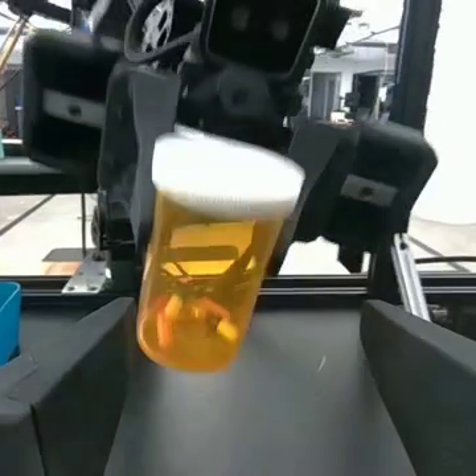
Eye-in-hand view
Do I correct left or right to get aligned with the bottle seen at (x=202, y=265)? For the bottle seen at (x=202, y=265), it's left.
